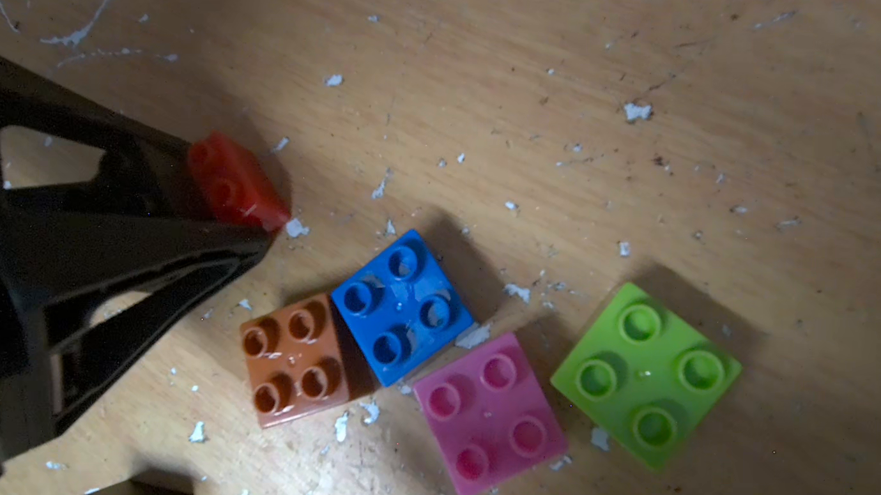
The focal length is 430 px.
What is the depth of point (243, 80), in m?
0.168
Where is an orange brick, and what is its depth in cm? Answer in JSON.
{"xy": [288, 340], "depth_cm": 13.0}
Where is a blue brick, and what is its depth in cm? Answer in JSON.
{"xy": [403, 311], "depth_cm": 12.2}
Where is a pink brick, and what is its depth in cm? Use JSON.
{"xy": [489, 412], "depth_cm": 11.3}
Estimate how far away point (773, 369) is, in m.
0.114
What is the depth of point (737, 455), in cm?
11.5
